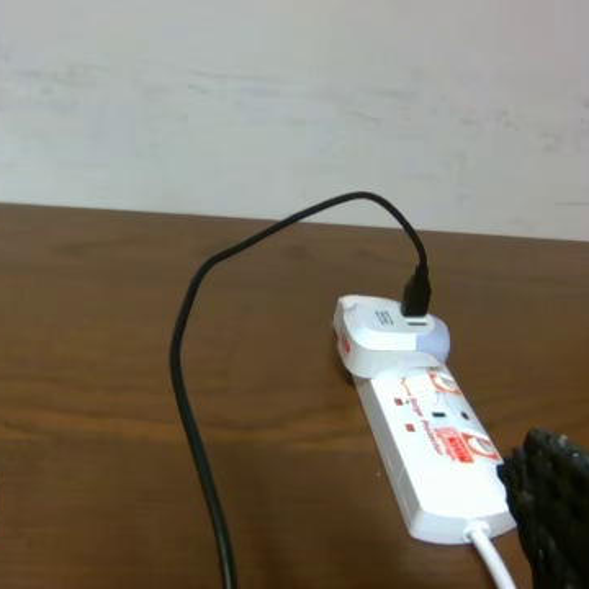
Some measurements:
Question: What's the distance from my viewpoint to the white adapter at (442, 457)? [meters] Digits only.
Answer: 0.301

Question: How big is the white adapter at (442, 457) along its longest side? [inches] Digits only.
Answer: 6.4

